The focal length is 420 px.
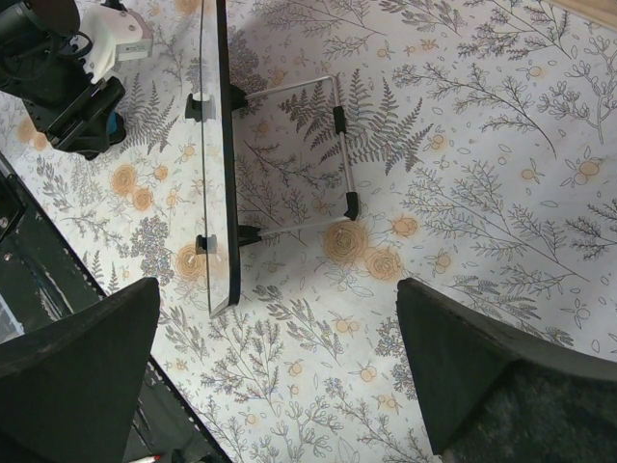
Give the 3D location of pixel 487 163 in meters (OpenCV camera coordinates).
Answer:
(0.151, -0.058, 0.367)

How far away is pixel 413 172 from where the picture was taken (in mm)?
386

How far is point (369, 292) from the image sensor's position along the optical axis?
382mm

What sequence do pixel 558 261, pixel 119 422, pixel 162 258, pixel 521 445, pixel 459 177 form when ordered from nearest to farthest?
pixel 521 445 < pixel 119 422 < pixel 558 261 < pixel 459 177 < pixel 162 258

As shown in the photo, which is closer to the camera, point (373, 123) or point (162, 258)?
point (373, 123)

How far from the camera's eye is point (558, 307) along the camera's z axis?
0.333 meters

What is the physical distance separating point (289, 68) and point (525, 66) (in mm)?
221

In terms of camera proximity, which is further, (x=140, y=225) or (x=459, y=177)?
(x=140, y=225)

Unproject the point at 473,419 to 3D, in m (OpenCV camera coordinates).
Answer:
(0.036, 0.041, 0.092)

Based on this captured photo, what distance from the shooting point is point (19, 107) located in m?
0.587

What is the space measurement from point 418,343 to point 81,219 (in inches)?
19.86

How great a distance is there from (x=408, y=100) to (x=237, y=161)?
18.3cm

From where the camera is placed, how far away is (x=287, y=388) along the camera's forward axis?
1.286 feet

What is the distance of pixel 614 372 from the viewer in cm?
6.9

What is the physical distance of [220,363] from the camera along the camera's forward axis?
41.8 centimetres

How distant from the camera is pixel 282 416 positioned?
389 millimetres

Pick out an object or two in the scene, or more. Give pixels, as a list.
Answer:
- thin wire stand (339, 121)

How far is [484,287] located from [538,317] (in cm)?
4.4
